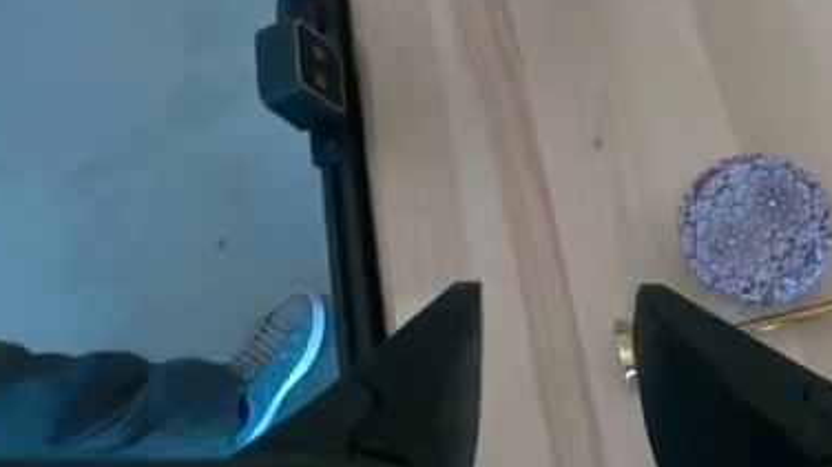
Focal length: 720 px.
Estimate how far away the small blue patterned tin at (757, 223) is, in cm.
30.2
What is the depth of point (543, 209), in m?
0.36
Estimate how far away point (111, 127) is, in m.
1.55
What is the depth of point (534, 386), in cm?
33.8
